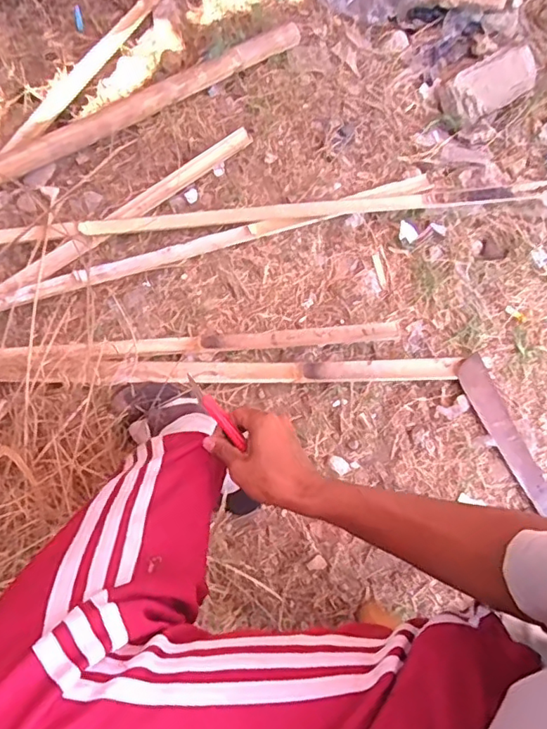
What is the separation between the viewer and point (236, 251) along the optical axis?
889mm

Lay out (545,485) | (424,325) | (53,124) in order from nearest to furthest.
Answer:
(545,485), (424,325), (53,124)

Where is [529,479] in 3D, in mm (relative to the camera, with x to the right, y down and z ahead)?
(370, 167, 789)

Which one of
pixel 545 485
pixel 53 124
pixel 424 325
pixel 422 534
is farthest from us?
pixel 53 124

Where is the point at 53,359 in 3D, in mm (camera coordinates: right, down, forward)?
(-324, -6, 800)

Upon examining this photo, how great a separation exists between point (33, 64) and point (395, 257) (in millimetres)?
745

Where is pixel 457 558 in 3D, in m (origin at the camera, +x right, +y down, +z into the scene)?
(0.144, 0.152, 0.423)

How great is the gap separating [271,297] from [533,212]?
463mm

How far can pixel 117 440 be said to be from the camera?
29.40 inches

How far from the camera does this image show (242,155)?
3.096 ft

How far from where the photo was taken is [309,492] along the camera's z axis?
0.491 metres

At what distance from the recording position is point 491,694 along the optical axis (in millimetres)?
377

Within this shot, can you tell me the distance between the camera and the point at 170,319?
0.860m

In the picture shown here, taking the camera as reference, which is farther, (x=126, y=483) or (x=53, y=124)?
(x=53, y=124)

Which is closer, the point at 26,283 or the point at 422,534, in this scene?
the point at 422,534

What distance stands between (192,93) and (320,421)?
620mm

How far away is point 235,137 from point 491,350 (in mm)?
544

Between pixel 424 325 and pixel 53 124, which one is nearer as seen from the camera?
pixel 424 325

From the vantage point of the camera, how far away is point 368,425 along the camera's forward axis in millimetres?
828

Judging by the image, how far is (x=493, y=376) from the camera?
2.754ft

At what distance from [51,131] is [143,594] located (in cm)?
85.3

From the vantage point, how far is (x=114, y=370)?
80.4 cm

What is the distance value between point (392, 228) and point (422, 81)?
359 millimetres
